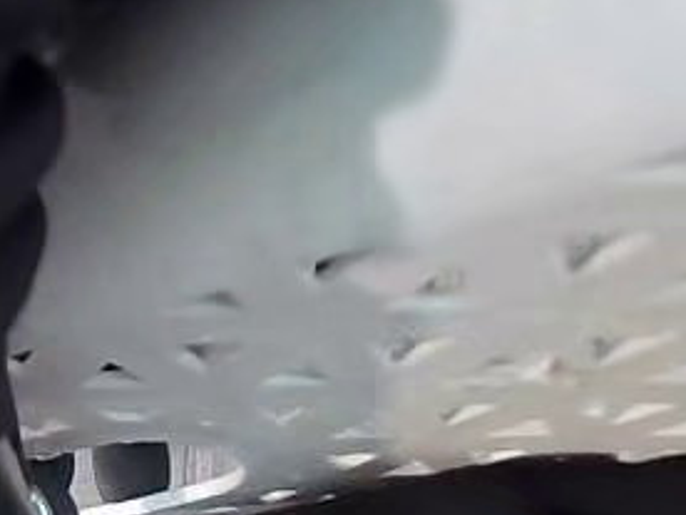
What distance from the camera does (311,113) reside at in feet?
0.21

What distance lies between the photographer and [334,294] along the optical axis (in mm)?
85

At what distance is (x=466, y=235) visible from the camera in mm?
79

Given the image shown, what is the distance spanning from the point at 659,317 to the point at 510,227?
3.0 cm

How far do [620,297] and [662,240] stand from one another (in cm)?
1.1

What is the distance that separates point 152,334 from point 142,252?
0.051ft

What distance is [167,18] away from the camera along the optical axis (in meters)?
0.06

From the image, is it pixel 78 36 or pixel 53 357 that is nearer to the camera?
pixel 78 36

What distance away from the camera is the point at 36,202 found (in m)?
0.06

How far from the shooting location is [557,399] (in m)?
0.12

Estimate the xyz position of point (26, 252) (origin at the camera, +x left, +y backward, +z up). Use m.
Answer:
(0.027, -0.062, 0.001)

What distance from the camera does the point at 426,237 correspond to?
0.08m

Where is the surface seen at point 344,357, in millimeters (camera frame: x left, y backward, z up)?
(0, -97, -13)

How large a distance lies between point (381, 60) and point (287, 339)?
0.04 m

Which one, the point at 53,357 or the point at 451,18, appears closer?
the point at 451,18

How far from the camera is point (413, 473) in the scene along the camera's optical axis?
143mm

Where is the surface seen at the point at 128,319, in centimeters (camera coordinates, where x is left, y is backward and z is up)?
(2.5, -8.5, -0.7)

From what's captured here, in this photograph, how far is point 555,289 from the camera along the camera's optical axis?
8.9cm

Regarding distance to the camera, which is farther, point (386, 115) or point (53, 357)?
point (53, 357)
